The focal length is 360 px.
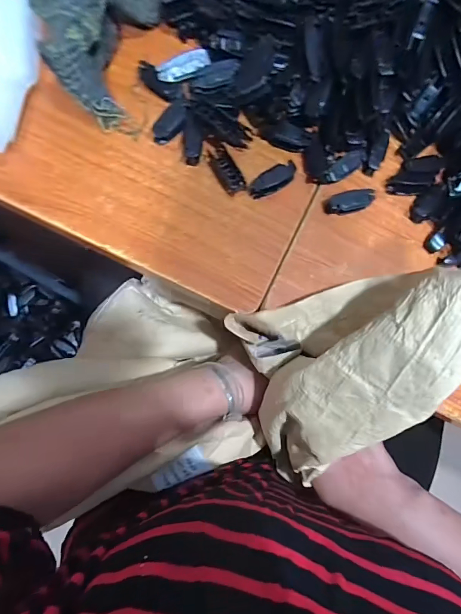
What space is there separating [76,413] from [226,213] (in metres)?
0.226

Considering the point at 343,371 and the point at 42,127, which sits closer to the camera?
the point at 343,371

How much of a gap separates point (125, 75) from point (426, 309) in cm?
36.3

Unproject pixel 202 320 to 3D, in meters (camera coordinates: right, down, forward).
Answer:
(-0.032, 0.019, 0.453)

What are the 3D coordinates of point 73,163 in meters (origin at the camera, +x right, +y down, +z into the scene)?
(-0.145, -0.132, 0.376)

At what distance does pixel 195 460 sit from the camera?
34.3 centimetres

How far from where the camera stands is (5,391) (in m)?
0.334

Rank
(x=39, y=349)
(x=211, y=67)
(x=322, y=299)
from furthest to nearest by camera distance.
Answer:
(x=39, y=349), (x=211, y=67), (x=322, y=299)

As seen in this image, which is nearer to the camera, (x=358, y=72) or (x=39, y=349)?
(x=358, y=72)

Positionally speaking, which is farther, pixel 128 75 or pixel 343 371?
pixel 128 75

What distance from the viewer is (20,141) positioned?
377 millimetres

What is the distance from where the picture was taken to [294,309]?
328mm

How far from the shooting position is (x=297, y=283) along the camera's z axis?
35.5 cm

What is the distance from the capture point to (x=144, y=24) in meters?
0.381

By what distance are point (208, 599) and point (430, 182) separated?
0.407m

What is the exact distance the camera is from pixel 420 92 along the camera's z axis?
0.372 m

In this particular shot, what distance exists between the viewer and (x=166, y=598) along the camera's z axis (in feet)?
0.572

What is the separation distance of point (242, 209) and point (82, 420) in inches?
9.50

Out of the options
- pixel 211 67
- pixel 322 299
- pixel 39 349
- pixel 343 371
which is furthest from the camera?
pixel 39 349

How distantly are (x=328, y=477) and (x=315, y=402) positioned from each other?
0.093 m

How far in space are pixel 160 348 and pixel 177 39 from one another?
320mm

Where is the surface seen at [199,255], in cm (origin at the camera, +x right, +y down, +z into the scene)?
(-2.7, -4.7, 36.1)

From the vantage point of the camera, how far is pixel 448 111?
0.362 m
